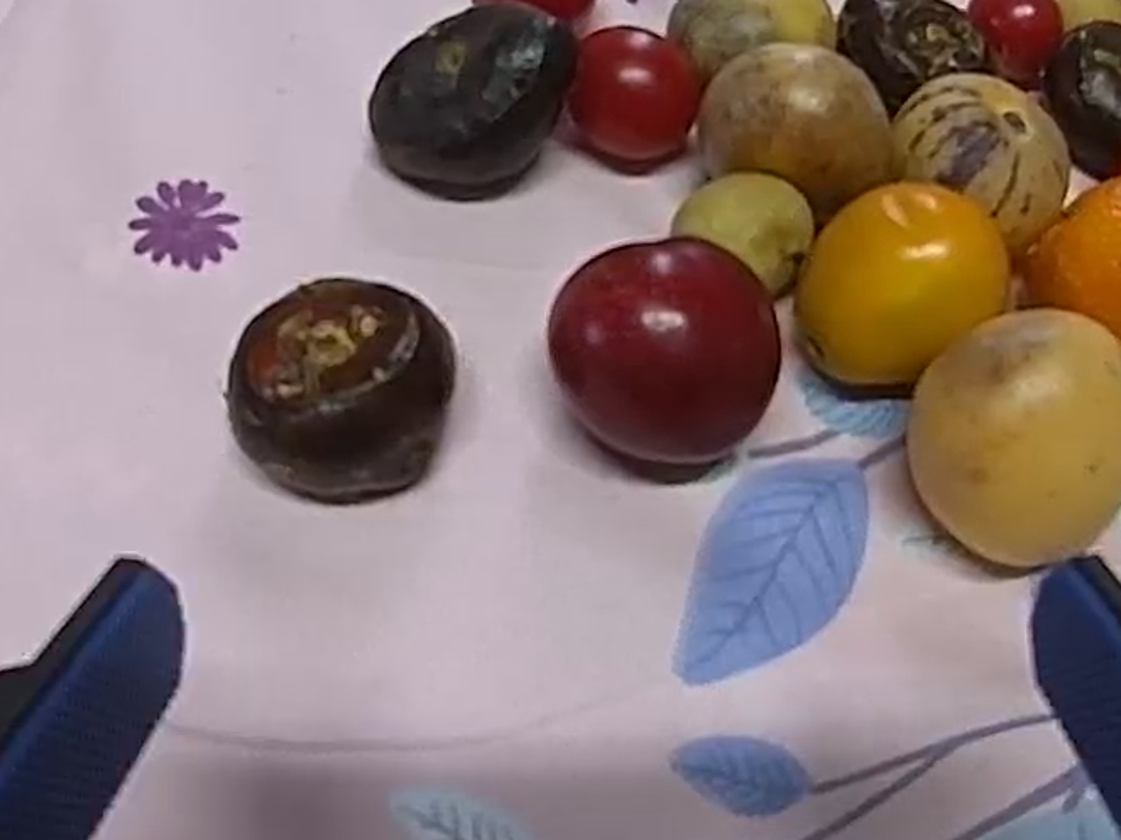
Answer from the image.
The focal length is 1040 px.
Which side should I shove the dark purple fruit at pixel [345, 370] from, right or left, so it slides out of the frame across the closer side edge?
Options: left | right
right
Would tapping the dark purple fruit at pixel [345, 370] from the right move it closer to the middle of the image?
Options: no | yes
no
